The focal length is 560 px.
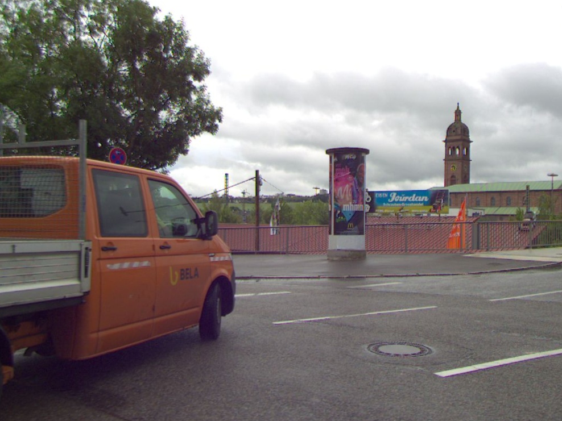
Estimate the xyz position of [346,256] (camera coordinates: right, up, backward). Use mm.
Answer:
(2052, -1405, -17711)

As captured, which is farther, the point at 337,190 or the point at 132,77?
the point at 132,77

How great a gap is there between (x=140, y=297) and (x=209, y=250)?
4.61 ft

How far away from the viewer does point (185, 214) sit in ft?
19.6

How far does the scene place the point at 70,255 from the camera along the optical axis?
14.2ft

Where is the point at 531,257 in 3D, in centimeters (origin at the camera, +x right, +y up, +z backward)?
(723, -131, -1619)

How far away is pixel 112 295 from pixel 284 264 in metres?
12.0

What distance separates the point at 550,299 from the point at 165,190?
697 centimetres

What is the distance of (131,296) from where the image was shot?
4982 mm

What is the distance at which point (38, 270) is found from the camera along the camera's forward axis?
4.01 meters

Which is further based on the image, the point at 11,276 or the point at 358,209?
the point at 358,209

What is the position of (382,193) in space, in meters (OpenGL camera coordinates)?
(9.41, 1.50, -52.03)

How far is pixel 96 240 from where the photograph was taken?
15.1 ft

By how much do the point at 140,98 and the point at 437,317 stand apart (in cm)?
2090

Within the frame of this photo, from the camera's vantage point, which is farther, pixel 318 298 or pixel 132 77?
pixel 132 77

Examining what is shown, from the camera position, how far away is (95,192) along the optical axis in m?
5.07

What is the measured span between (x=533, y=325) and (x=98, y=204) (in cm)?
565

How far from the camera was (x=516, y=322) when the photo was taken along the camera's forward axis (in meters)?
7.50

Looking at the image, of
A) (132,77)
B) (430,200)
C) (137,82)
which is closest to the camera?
(132,77)

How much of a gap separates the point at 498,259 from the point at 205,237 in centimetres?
1221

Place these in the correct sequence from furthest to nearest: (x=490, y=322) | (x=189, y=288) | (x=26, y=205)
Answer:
(x=490, y=322) → (x=189, y=288) → (x=26, y=205)

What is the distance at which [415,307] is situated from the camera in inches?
345

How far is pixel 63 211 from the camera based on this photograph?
4366mm
